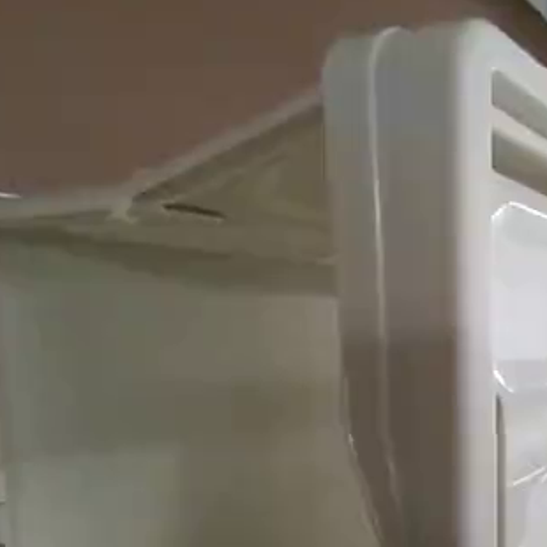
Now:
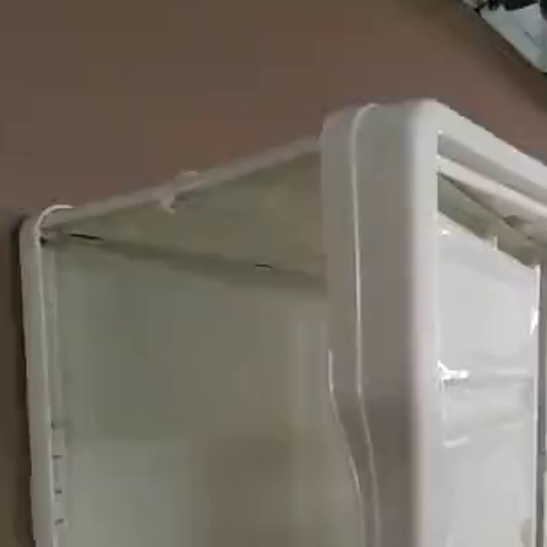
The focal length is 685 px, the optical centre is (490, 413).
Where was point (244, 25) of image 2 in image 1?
out of view
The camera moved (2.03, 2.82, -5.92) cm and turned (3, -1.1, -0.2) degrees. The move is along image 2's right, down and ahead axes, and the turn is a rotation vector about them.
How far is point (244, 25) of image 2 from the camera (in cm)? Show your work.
Match in image 1: out of view, so can't triangulate
Estimated depth: about 42.2 cm
